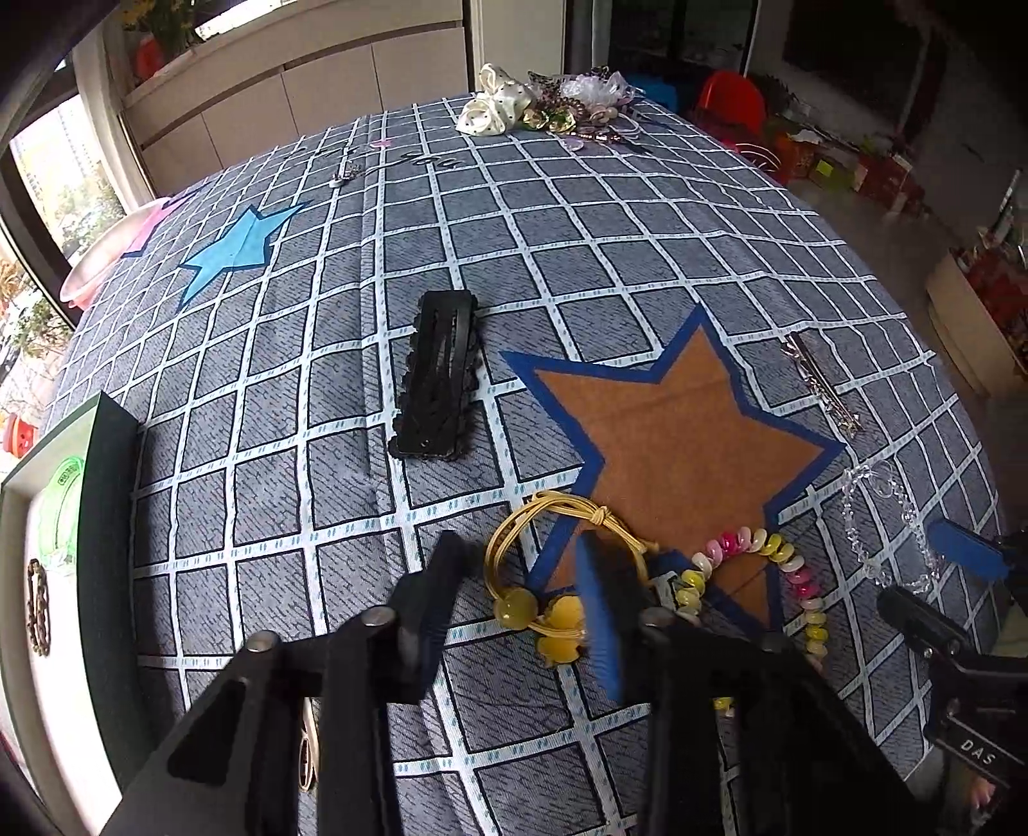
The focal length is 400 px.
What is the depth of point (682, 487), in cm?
13.7
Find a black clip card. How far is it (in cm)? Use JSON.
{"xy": [441, 373], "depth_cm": 15.5}
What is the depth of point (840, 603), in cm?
11.1
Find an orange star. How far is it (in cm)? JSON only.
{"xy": [675, 438], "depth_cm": 14.6}
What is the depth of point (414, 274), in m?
0.19
